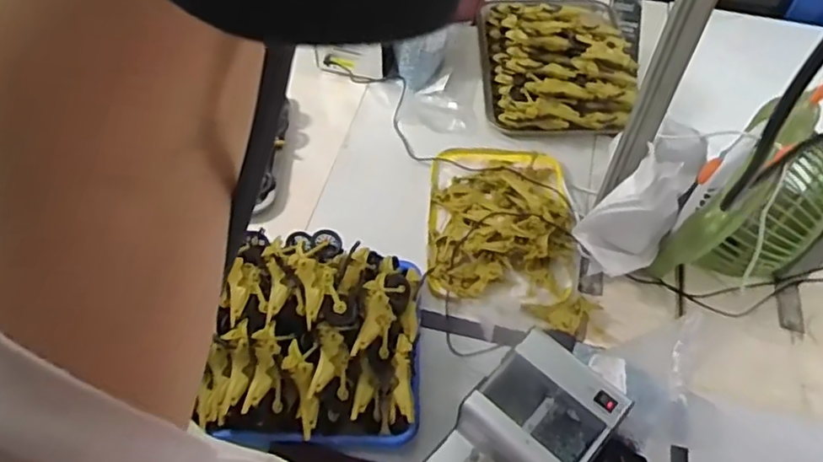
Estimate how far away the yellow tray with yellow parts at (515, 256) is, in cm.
86.3
